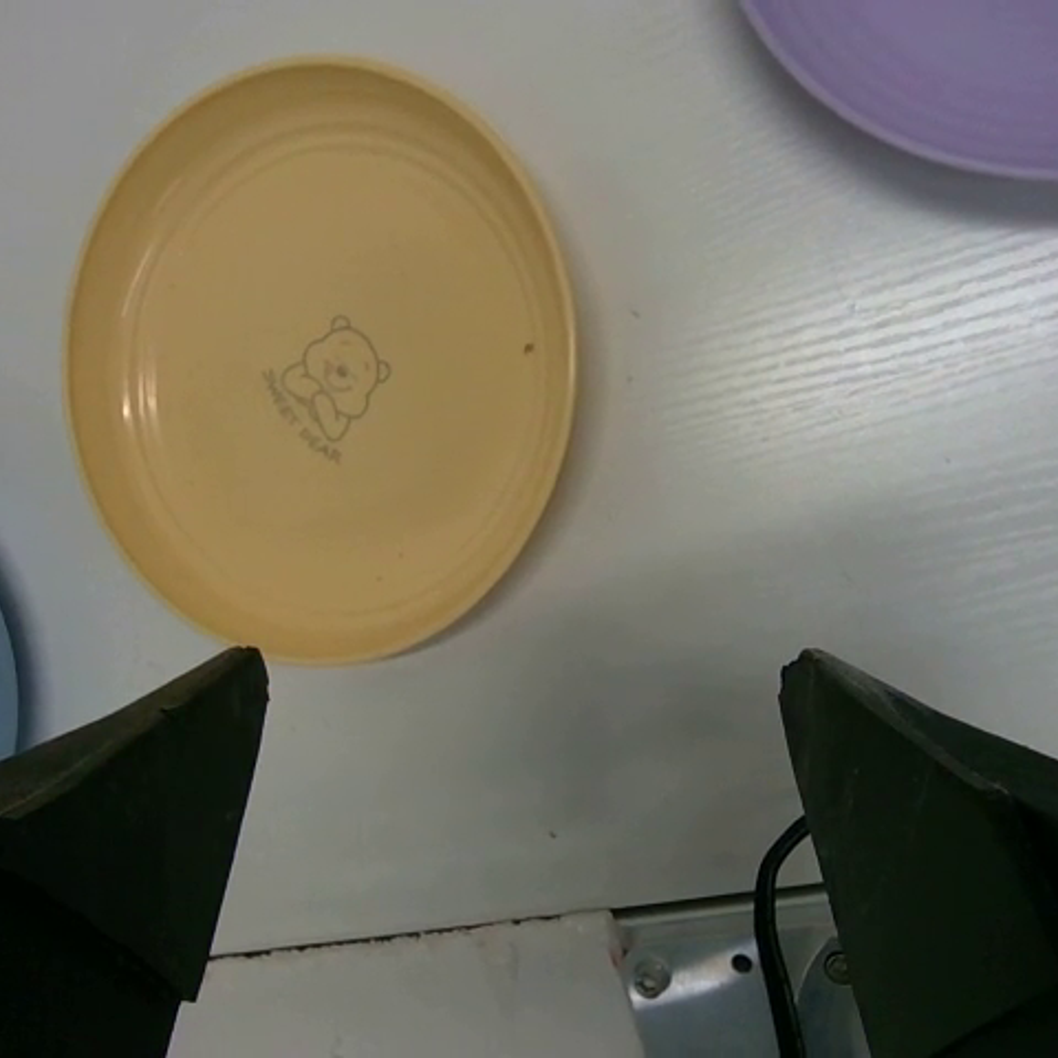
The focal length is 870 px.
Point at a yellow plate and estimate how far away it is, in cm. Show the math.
Position in the image: (322, 336)
Edges: (320, 60), (320, 662)
Apparent size = 662 - 60 = 602 px
Actual size ≈ 19.6 cm
Depth = focal length * actual size / apparent size = 870 * 19.6 / 602 = 28.3 cm
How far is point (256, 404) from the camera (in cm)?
31.3
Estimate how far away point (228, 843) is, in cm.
12.9
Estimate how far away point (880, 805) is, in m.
0.11
